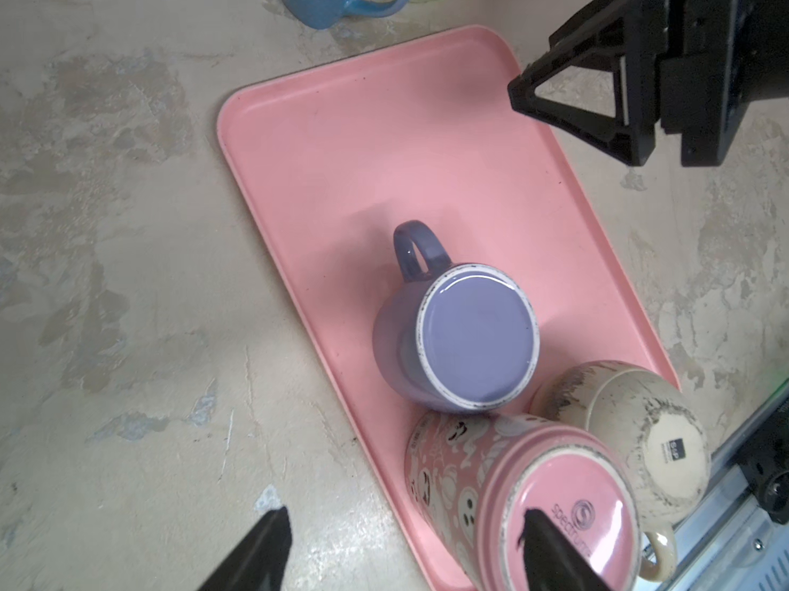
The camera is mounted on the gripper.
Input: With only leftward moves allowed in the camera's view, which of the purple mug at 474,336 or the cream speckled mug at 651,419 should be moved to close the gap between them?
Output: The cream speckled mug.
Input: To stop the purple mug at 474,336 from being pushed sideways into the cream speckled mug at 651,419, which side of the purple mug at 474,336 should a stopper go on, left or right, as the camera sees it?
Output: Right.
Input: If the photo is rotated 90 degrees clockwise, which ends up farther right: the pink patterned mug at 568,513 or the purple mug at 474,336?
Output: The purple mug.
Input: Scanning this photo from top to bottom, which of the cream speckled mug at 651,419 or the pink patterned mug at 568,513 do you reach last?
Output: The pink patterned mug.
Input: Hit the pink patterned mug at 568,513 from its right side, as seen in the image: would it move toward the picture's middle?
Output: Yes.
